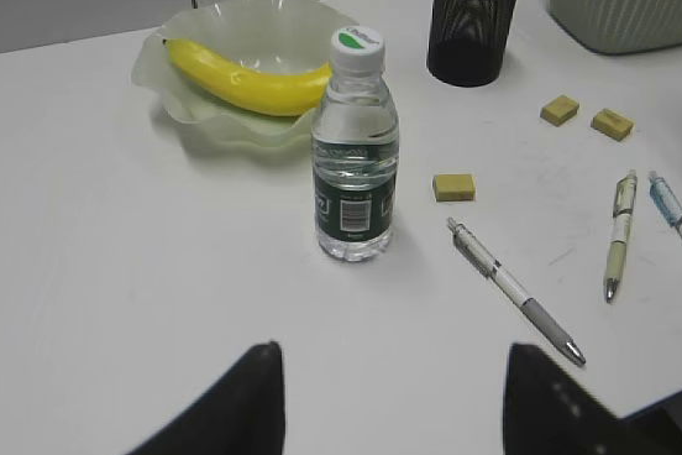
The bottle, left or right of the fingertips, and how much? Report lengths in mm.
left by 18
how far forward along the tool axis is the olive-yellow eraser at pixel [451, 187] relative to the finger tips
Report lengths in mm. Leave out the unit.
377
Work out how far left or right the olive-yellow eraser at pixel [451, 187] is from the claw. Report lengths in mm.
right by 54
